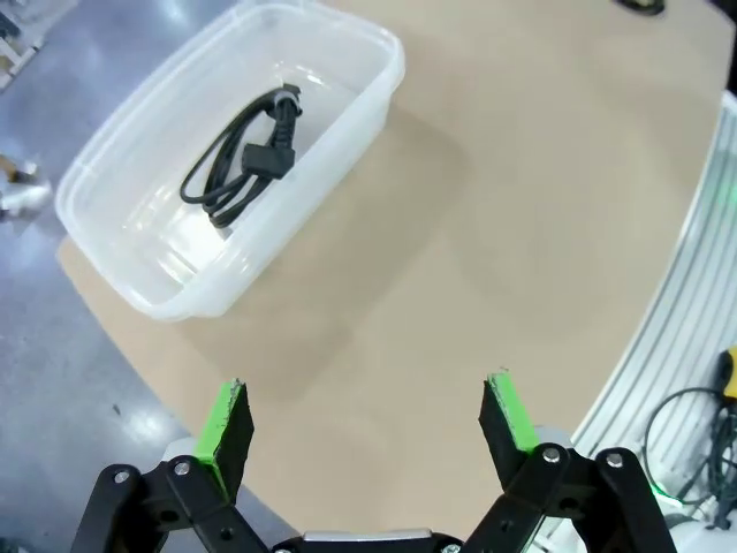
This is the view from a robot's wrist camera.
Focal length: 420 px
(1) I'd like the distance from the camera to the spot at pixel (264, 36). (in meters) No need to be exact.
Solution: Its depth is about 0.41 m.
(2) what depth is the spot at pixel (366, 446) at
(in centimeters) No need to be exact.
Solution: The depth is 36 cm.
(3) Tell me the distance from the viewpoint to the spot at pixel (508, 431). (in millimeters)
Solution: Estimated at 107 mm.
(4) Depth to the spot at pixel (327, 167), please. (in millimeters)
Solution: About 367 mm.
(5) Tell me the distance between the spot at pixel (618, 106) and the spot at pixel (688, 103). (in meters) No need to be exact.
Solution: Around 0.15 m, point to point.
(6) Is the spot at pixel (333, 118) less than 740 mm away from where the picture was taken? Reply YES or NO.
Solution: YES
